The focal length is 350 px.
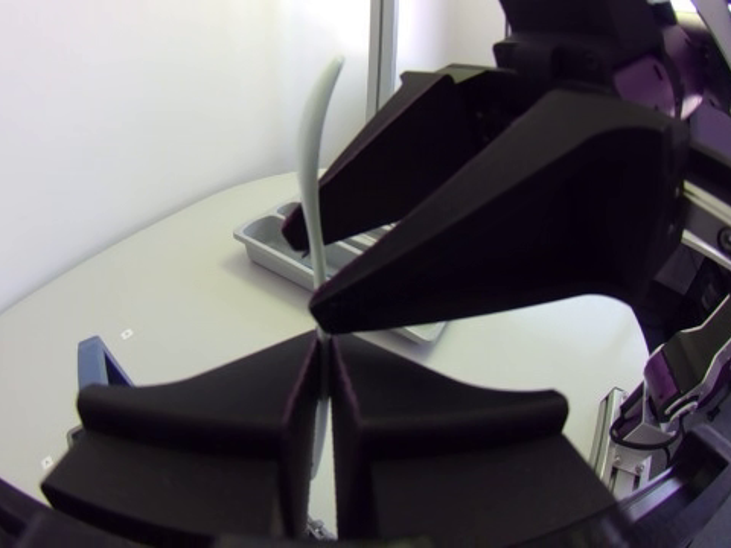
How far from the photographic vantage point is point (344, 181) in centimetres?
10.3

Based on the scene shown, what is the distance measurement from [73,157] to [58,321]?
309mm

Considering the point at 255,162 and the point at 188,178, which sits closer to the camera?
the point at 188,178

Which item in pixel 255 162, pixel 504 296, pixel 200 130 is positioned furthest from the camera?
pixel 255 162

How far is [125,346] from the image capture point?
1.294 feet

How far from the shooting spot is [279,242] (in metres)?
0.60

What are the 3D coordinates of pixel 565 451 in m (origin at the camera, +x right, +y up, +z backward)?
(0.031, -0.027, -0.041)

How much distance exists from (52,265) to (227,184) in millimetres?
487

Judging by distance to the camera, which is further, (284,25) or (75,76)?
(284,25)

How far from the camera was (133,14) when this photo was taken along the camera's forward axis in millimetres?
401

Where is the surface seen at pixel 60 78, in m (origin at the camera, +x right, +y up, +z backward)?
(-0.523, 0.336, -0.346)

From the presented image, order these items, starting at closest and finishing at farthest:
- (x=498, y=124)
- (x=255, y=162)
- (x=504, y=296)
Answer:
(x=504, y=296)
(x=498, y=124)
(x=255, y=162)

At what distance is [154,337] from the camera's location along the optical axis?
1.366ft

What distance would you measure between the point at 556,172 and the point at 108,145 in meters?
0.73

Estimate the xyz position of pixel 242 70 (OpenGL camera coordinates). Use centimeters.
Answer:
(-28.8, 49.5, -69.6)

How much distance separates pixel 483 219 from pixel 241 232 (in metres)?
0.53

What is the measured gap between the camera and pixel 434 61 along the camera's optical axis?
1541 mm

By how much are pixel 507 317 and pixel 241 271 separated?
43.5 centimetres

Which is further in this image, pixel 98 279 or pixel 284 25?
pixel 284 25

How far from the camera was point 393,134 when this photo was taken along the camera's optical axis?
0.10 m

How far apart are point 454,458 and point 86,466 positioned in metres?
0.05

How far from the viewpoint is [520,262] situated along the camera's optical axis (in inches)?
3.10

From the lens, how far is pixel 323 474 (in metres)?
0.31
